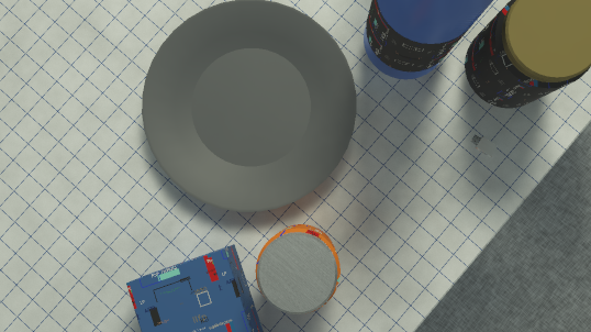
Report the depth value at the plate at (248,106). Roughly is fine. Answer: About 684 mm.
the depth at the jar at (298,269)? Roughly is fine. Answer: About 545 mm.
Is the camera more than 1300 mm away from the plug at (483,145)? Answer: No.
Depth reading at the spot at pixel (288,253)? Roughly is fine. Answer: About 546 mm.
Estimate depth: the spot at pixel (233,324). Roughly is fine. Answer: About 606 mm.
